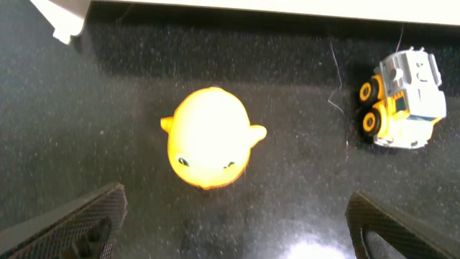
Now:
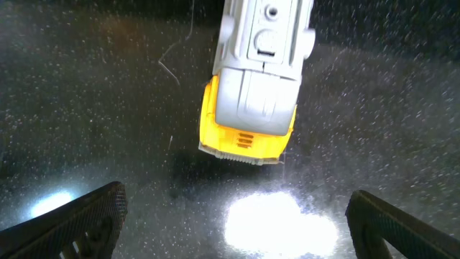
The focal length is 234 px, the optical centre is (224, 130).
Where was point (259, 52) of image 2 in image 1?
[421, 80]
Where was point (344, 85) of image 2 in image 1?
hidden
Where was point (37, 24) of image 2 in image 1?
[254, 86]
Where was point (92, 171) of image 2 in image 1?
[304, 166]
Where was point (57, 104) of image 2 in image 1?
[275, 128]
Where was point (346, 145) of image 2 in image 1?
[454, 140]
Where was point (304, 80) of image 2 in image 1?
hidden
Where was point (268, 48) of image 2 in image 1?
[424, 78]
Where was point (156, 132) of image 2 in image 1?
[337, 140]
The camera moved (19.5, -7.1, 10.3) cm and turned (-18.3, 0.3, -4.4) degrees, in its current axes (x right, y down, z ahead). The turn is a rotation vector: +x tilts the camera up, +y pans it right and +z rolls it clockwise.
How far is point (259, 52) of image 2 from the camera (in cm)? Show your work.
Match in image 1: (421, 80)
Lens distortion: small
With the camera's turn undone = (421, 80) rotated by (18.3, -0.3, 4.4) degrees = (449, 12)
Shift in x = 449 - 259 = 190 px
Pixels from centre = 449 - 224 = 225 px
Depth = (focal length × move right - pixels from centre × move ahead) / shift = (234 × 19.5 - 225 × 10.3) / 190 = (4563 - 2317.5) / 190 = 2245.5 / 190 = 11.8 cm
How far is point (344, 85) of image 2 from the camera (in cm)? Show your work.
Match in image 1: hidden, so can't triangulate
Estimated depth ≈ 18.6 cm
